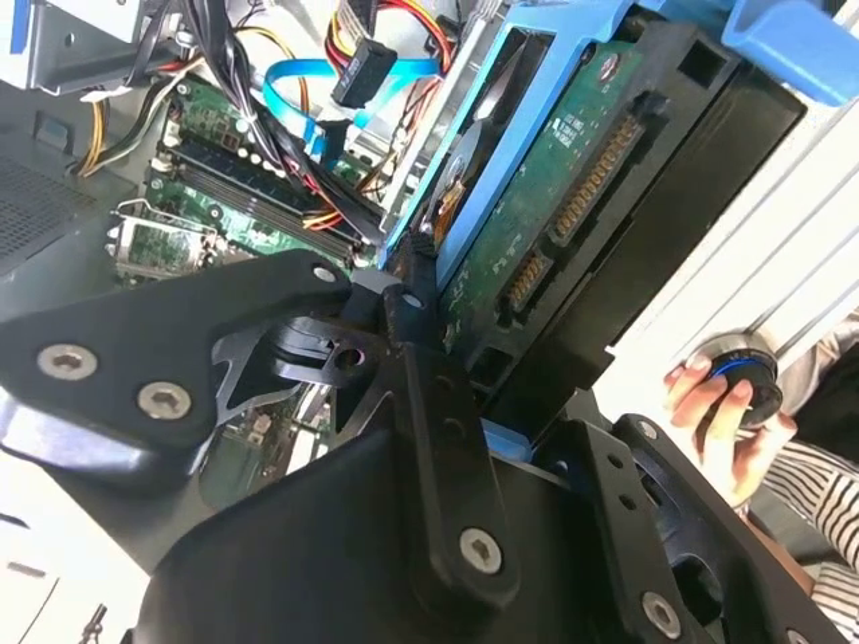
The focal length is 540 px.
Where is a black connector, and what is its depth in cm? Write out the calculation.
Pixel: (365, 74)
Opposite edges: (347, 107), (381, 44)
Size in the image = sqrt((381 - 347)**2 + (107 - 44)**2) = 72 px
Real size ~ 2.4 cm
Distance = focal length * real size / size in the image = 540 * 2.4 / 72 = 18.0 cm
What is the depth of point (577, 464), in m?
0.094
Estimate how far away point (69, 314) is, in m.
0.071
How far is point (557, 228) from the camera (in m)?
0.099
